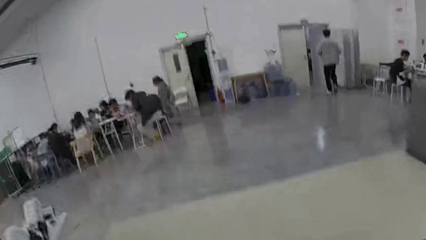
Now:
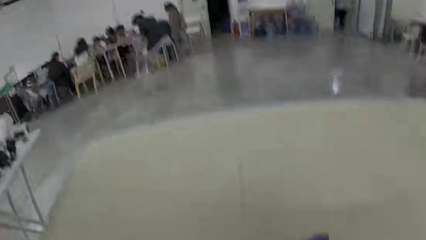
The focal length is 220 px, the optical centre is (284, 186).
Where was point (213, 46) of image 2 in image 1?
[201, 116]
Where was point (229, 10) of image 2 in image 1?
[212, 79]
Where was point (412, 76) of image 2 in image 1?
[387, 119]
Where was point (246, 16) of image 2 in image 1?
[228, 83]
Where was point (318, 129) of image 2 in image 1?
[308, 199]
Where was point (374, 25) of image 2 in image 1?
[346, 74]
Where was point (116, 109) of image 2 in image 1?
[119, 183]
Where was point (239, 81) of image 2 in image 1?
[232, 151]
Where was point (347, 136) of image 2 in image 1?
[333, 202]
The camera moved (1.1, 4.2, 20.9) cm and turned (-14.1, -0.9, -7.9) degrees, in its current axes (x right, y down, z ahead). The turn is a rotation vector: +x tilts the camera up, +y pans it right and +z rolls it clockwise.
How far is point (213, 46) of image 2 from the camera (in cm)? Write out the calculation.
Match in image 1: (201, 116)
Lens distortion: too large to triangulate
Depth by eye: about 421.8 cm
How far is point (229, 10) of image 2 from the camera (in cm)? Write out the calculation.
Match in image 1: (212, 79)
Lens distortion: too large to triangulate
Depth by eye: about 452.4 cm
